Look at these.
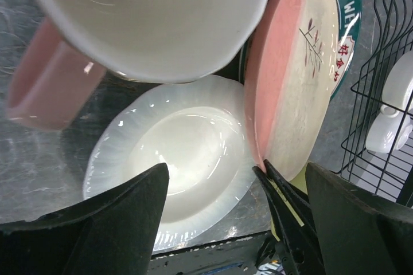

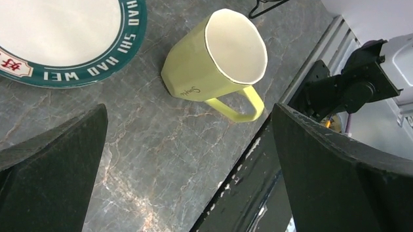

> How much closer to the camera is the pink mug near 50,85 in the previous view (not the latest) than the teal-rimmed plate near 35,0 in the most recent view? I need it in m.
0.213m
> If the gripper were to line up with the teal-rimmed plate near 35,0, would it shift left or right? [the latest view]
left
